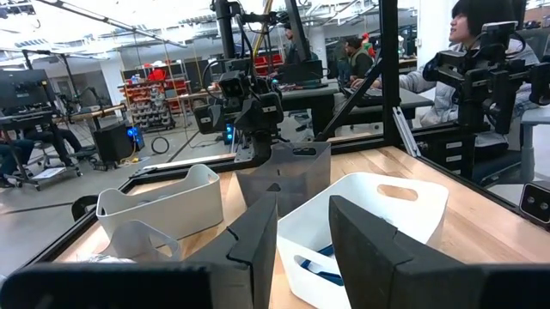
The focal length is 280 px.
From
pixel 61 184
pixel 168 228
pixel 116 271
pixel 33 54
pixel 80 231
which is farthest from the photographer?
pixel 33 54

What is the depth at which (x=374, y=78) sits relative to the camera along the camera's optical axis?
719 mm

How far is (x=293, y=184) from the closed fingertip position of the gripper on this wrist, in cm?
35.9

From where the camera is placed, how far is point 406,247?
6.5cm

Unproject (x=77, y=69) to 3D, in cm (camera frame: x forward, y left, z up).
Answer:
(384.1, 278.7, 123.0)

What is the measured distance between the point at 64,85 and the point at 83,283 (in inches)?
191.59

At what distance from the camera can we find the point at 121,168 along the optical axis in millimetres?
3158

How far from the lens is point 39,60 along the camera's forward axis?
3639mm

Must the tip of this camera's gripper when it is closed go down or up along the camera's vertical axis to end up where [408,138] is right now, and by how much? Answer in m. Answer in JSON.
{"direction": "up", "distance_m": 0.062}

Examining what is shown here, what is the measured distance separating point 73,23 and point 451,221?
15.738ft

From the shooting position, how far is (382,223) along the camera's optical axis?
7.9 centimetres

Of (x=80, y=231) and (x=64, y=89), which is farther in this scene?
(x=64, y=89)

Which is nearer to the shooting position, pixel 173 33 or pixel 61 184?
pixel 61 184

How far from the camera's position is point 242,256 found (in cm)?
6.1

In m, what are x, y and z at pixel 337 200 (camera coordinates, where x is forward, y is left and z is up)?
(0.100, -0.021, -0.016)

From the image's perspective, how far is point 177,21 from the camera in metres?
3.86

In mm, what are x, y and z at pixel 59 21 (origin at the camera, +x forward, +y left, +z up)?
(3616, 2861, 1779)

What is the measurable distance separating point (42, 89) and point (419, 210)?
13.876ft

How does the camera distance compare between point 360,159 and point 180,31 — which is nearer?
point 360,159

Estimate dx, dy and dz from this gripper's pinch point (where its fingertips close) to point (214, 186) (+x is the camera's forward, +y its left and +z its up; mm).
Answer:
(344, 113, -29)

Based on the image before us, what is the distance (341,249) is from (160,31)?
4.53m

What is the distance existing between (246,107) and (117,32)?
4272 mm

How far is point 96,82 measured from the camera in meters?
3.93

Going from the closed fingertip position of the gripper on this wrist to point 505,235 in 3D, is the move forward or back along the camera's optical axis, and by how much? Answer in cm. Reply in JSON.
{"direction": "forward", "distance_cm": 23.3}

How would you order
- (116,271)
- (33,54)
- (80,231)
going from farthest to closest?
(33,54)
(80,231)
(116,271)

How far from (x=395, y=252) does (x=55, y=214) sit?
3004 millimetres

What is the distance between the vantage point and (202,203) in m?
0.45
